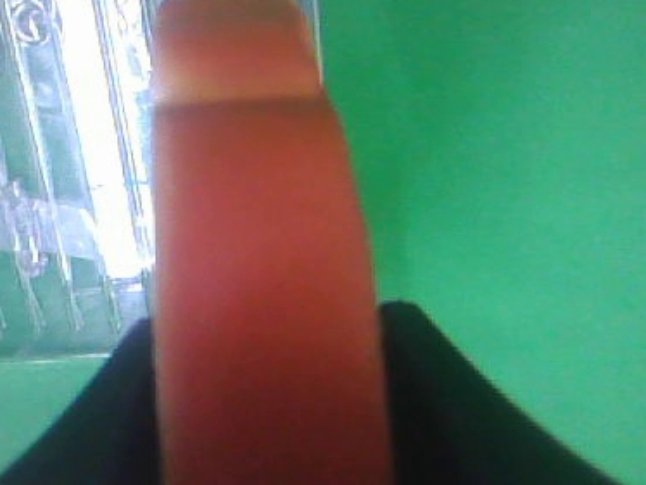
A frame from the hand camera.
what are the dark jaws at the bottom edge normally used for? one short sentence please they're used for gripping and holding things.
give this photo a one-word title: closeup
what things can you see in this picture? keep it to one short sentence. a blurry reddish object, dark gripper parts, and a clear plastic item on a green surface.
Say whether the point at 268,339 sits closer to the lens than pixel 106,247 does. Return a boolean. true
